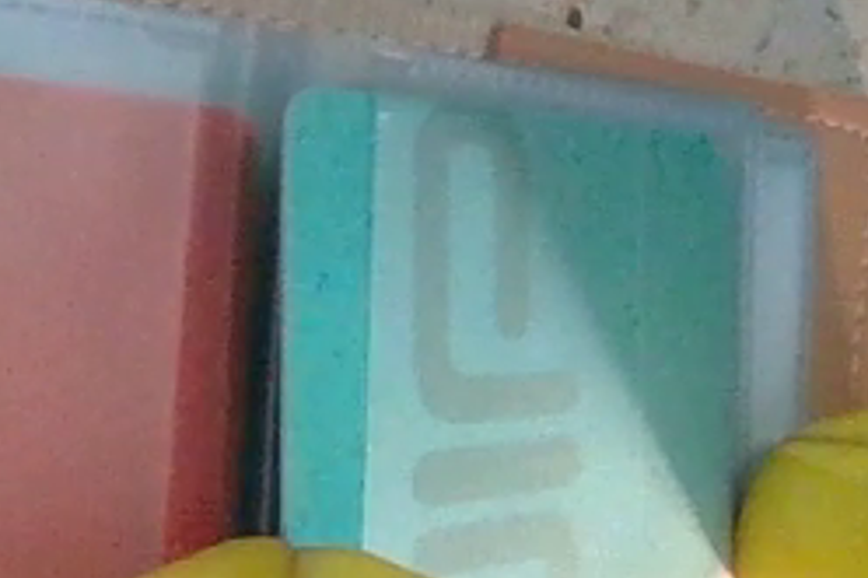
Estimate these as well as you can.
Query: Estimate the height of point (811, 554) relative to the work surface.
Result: approx. 1.8 cm
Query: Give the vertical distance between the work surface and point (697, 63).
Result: approx. 0.0 cm
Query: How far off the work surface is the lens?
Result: approx. 10.0 cm
